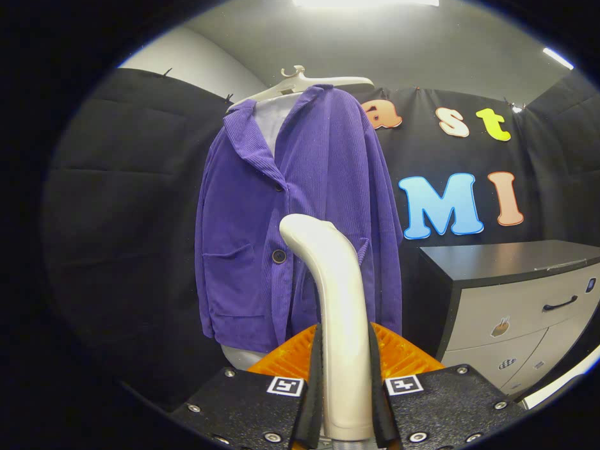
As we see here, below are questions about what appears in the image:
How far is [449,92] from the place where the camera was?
29.17 inches

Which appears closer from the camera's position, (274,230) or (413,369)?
(413,369)

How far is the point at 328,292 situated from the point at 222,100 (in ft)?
5.010

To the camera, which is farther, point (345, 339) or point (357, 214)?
point (357, 214)

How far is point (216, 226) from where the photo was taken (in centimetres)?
37.9

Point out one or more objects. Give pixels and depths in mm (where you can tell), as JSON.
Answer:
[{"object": "hanger", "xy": [305, 83]}, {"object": "jacket", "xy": [323, 180], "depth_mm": 320}, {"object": "dresser", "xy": [517, 297], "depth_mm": 172}, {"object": "steamer", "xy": [340, 329], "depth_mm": 100}]

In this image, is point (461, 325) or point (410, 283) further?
point (410, 283)

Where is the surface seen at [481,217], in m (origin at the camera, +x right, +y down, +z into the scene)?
(0.745, -0.050, 0.637)

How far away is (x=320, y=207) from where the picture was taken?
310 mm

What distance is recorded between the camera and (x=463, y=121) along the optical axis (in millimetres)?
697

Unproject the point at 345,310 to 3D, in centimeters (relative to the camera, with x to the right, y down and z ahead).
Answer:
(2.4, 5.6, 10.8)

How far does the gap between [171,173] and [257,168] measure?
72.6cm

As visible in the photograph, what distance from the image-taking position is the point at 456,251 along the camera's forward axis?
40.9 cm

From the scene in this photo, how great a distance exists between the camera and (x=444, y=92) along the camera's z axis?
0.753 m

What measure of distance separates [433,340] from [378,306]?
153 mm

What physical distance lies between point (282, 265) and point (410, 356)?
0.248m

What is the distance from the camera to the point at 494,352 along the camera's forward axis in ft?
0.594

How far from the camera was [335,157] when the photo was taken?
32.4 cm
